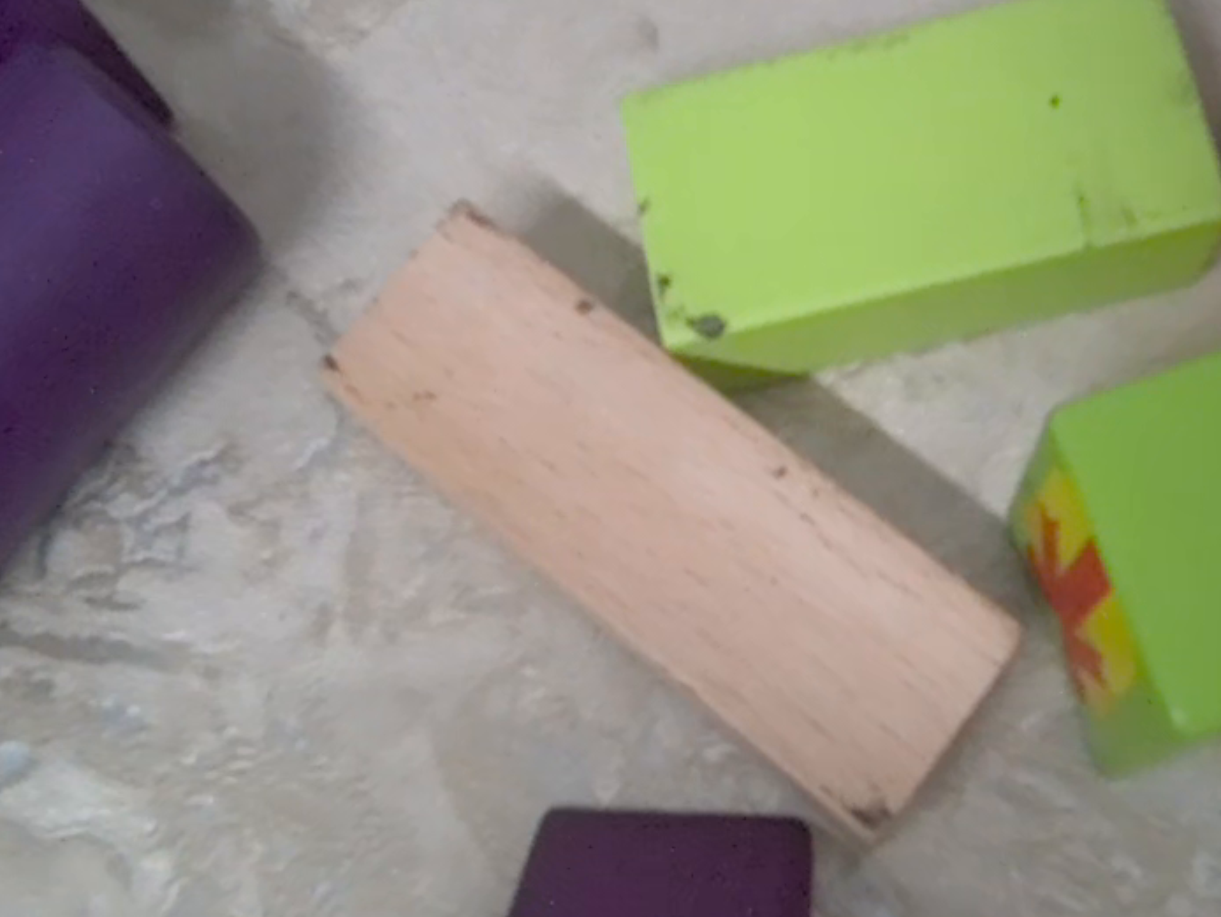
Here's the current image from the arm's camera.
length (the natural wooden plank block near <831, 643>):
0.07 meters
